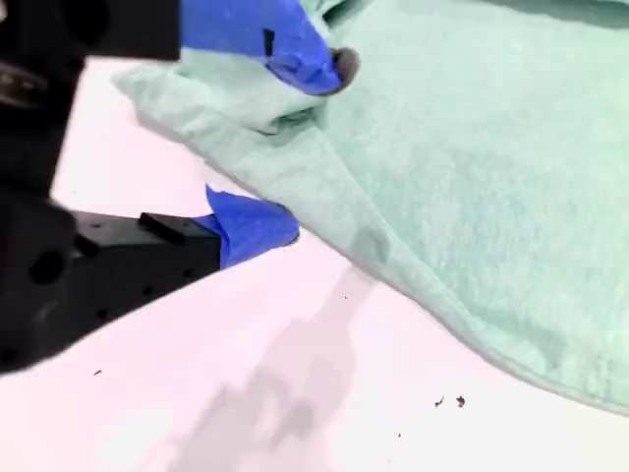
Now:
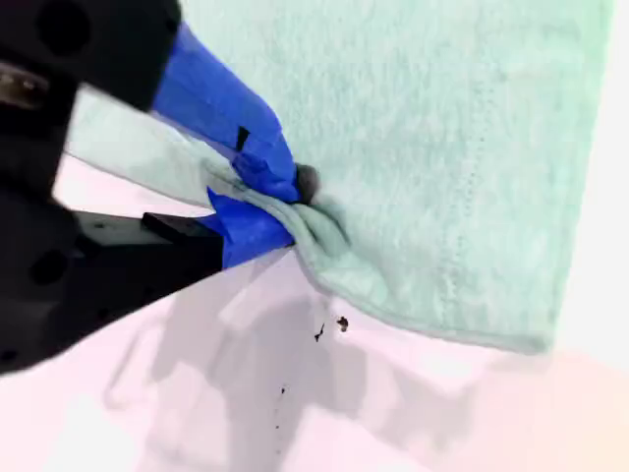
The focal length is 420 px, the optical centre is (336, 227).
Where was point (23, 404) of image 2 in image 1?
[111, 360]
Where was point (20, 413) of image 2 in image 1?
[106, 367]
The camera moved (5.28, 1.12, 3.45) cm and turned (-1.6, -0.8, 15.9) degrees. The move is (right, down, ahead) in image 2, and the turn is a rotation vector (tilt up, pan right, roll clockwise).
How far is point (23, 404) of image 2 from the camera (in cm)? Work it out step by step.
Same point in image 1: (111, 360)
Lens distortion: too large to triangulate
Estimated depth ≈ 20.2 cm
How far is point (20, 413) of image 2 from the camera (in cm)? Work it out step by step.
Same point in image 1: (106, 367)
Lens distortion: too large to triangulate
Estimated depth ≈ 20.2 cm
